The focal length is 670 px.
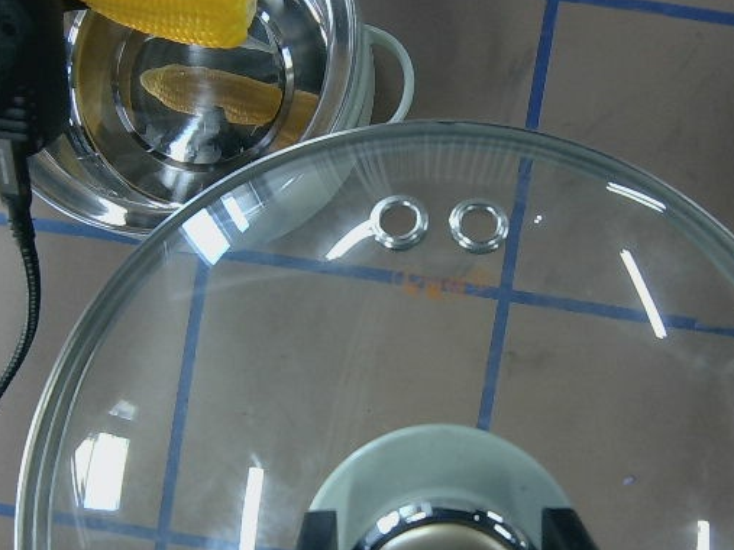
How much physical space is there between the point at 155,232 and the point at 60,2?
4.79 inches

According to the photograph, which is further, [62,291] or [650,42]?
[62,291]

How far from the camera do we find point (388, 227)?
0.24 metres

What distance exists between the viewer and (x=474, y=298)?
20.14 inches

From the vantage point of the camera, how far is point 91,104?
0.48 m

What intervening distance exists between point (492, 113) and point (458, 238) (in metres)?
0.30

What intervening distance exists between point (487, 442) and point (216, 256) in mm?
121

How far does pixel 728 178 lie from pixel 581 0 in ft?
0.59

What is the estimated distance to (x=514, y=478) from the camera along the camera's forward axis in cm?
15.7

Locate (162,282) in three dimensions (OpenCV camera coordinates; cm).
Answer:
(-7.0, 0.3, 23.3)

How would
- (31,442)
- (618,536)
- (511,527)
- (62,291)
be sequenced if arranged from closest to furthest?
(511,527) → (31,442) → (618,536) → (62,291)

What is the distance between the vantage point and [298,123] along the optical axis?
0.48m

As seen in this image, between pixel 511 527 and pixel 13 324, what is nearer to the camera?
pixel 511 527

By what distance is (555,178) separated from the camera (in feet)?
0.75

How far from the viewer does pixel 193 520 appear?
245mm

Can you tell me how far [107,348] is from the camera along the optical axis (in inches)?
8.94

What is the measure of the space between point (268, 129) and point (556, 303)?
247 millimetres

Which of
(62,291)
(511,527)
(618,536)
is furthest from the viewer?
(62,291)

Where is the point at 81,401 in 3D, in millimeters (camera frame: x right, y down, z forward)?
(-94, 42, 224)

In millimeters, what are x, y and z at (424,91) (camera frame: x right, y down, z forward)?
(45, -143, 524)

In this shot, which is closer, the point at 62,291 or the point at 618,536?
the point at 618,536

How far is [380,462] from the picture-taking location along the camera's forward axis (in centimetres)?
16.2

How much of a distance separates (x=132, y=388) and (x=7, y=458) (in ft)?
1.31
